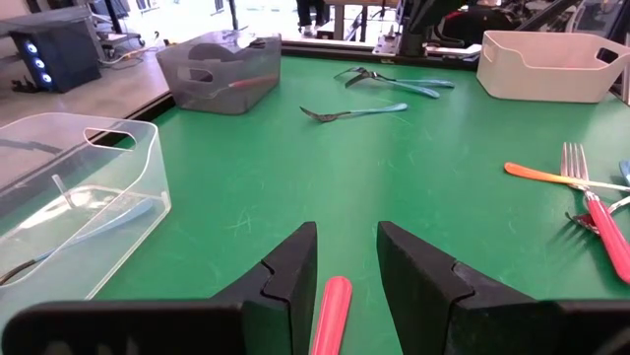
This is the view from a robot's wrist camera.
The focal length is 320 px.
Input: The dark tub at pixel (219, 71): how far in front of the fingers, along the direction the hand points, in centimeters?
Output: 37.5cm more.
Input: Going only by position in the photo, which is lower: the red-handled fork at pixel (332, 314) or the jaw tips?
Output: In the photo, the red-handled fork at pixel (332, 314) appears lower than the jaw tips.
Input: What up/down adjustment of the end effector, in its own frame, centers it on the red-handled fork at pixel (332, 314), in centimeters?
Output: It's 10.4cm down in the gripper's frame.
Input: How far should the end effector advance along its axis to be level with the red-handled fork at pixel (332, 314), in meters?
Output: 0.077m more.
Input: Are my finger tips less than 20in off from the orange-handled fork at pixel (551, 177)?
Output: yes
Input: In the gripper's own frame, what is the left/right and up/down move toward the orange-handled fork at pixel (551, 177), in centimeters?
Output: Move 24.8cm right and 6.1cm down.
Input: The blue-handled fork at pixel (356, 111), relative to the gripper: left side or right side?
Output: For the blue-handled fork at pixel (356, 111), it's right.
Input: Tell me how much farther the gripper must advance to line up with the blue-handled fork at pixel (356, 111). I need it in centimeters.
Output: Close to 40.3cm.
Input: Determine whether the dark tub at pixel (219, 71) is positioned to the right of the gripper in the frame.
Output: no
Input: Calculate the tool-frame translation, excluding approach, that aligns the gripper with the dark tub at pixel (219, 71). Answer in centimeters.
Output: You'd move 15.1cm left and 4.7cm up.
